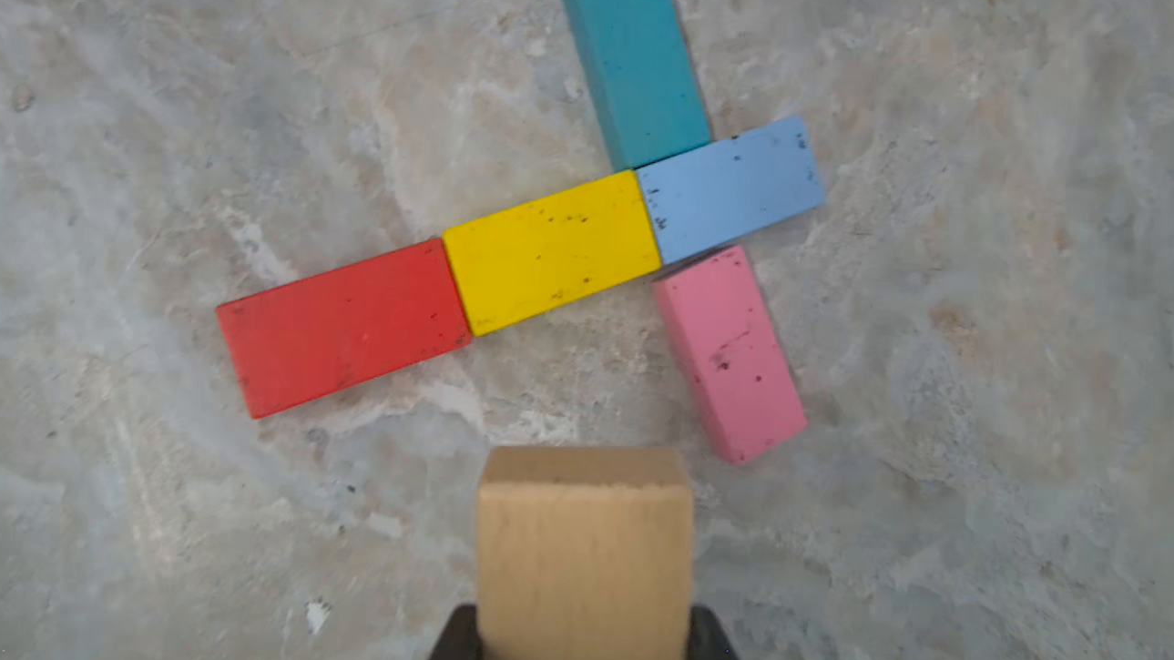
Q1. What does the pink block seen at (729, 352) measure lengthwise, in metres? Answer in JSON.
A1. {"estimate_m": 0.060}

Q2. Quick one: the tan building block seen at (585, 580) or the red block seen at (344, 324), which is farther out from the camera? Answer in JSON.
A2. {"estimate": "red block"}

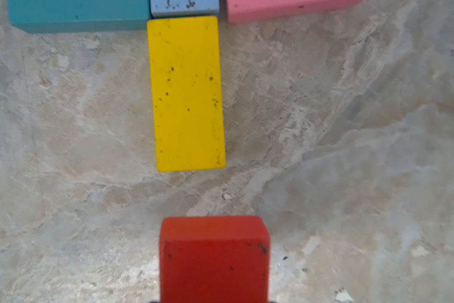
Q3. Quick one: the yellow brick seen at (188, 92) or the red wooden brick seen at (212, 265), which is farther out from the camera? Answer in JSON.
A3. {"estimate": "yellow brick"}

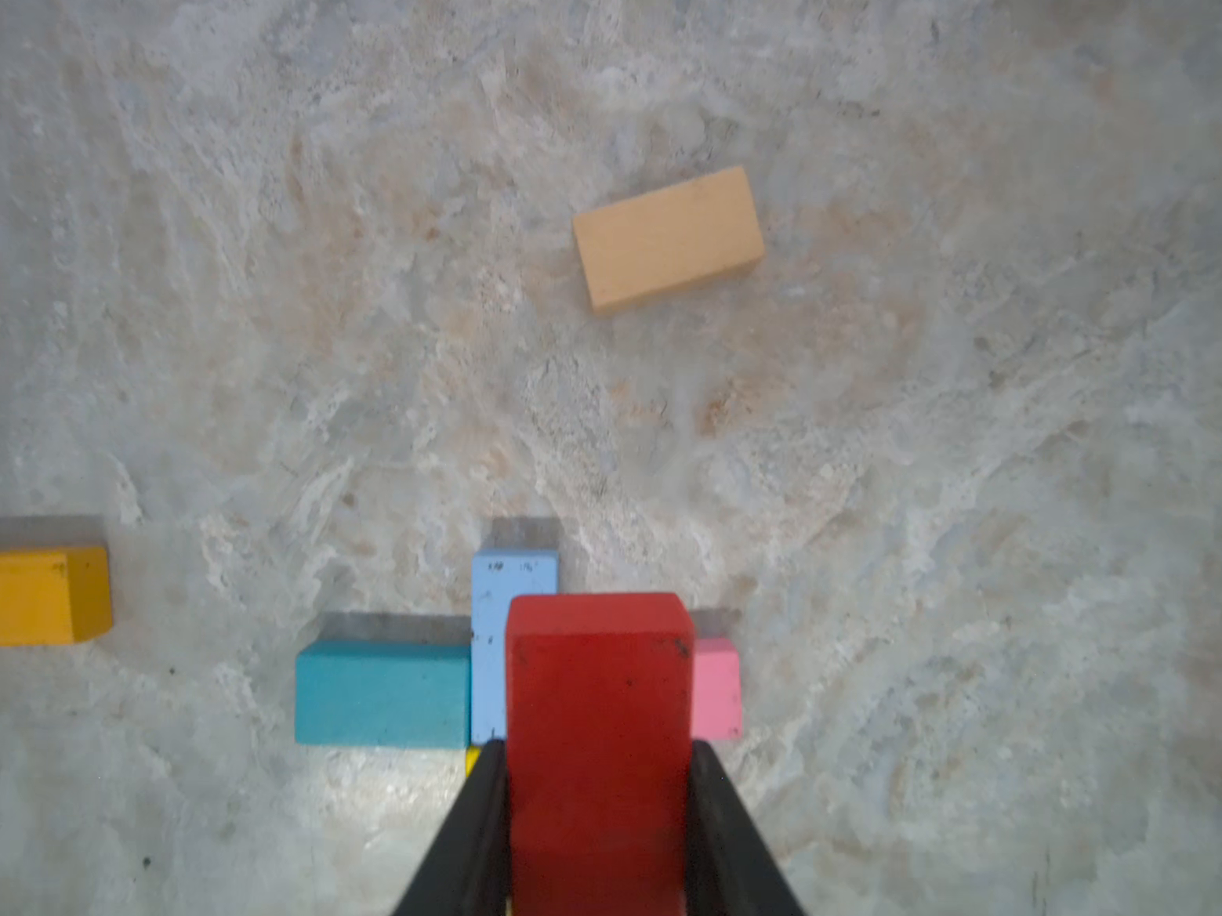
Q4. Quick one: the short tan block seen at (669, 239) or the red block seen at (596, 733), which is farther out from the camera? Answer in JSON.
A4. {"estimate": "short tan block"}

